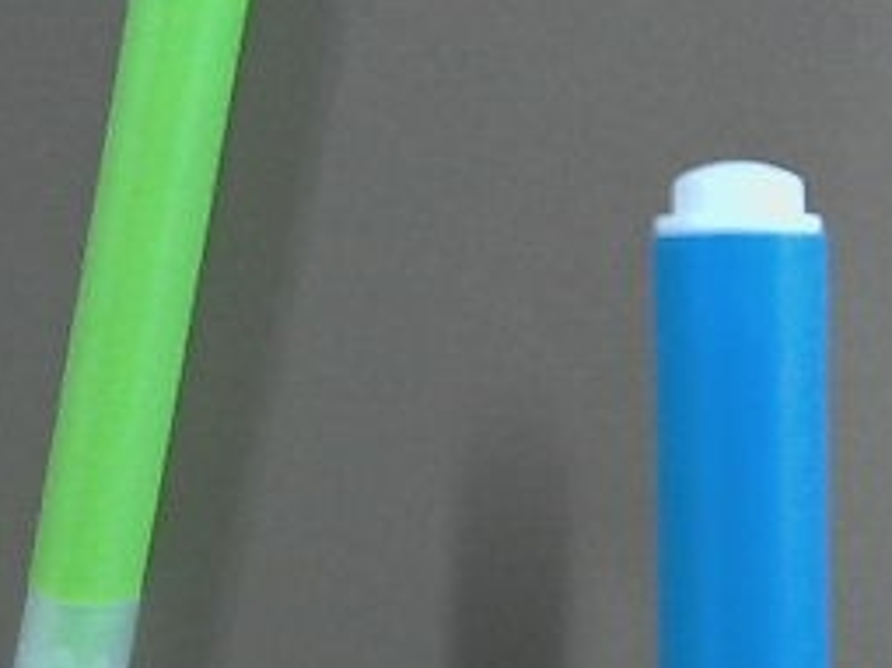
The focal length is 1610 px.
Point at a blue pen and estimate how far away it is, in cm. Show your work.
Location: (736, 239)
Edges: (664, 621), (825, 620)
Apparent size = √((825 - 664)² + (621 - 620)²) = 161 px
Actual size ≈ 1.4 cm
Depth = focal length × actual size / apparent size = 1610 × 1.4 / 161 = 14.0 cm
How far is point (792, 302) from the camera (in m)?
0.137
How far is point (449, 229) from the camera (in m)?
0.224
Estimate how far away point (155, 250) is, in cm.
21.7
